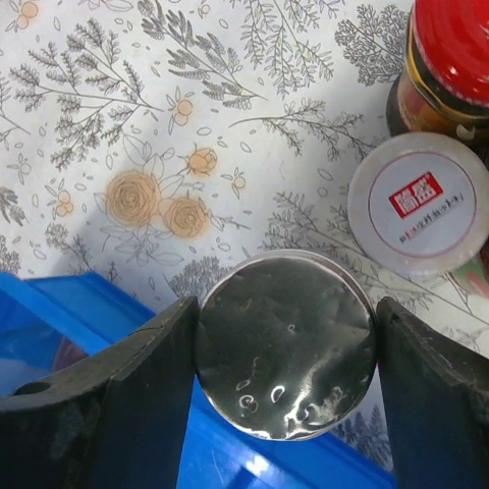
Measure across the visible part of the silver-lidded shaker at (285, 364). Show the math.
Actual span ≈ 5.8 cm
Edges: (285, 249), (285, 440)
Span in the image = 440 − 249 = 191 px
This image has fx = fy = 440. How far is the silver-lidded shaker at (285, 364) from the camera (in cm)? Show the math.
Depth = focal length × actual span / span in the image = 440 × 5.8 / 191 = 13.4 cm
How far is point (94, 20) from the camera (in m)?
0.306
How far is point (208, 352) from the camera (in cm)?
13.5
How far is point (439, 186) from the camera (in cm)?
18.3
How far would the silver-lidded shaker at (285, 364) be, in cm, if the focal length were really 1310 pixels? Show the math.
Depth = focal length × actual span / span in the image = 1310 × 5.8 / 191 = 39.8 cm
